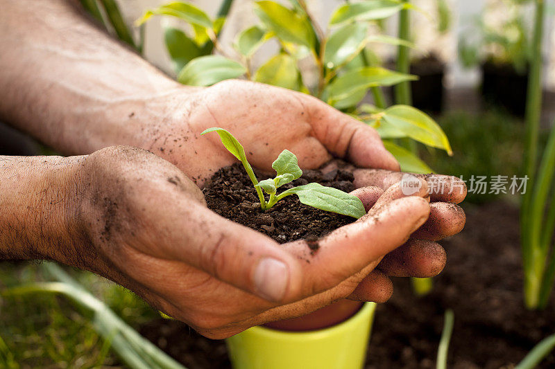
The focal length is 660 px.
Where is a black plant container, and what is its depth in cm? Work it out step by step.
Position in the image: (424, 84)
Opposite edges: (424, 57), (425, 111)
Apparent size = √((425 - 424)² + (111 - 57)²) = 54 px
Physical size ≈ 11.0 cm
Distance = focal length · physical size / apparent size = 660 · 11.0 / 54 = 134.4 cm
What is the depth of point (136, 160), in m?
0.456
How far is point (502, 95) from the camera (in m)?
1.347
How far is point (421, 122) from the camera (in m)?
0.565
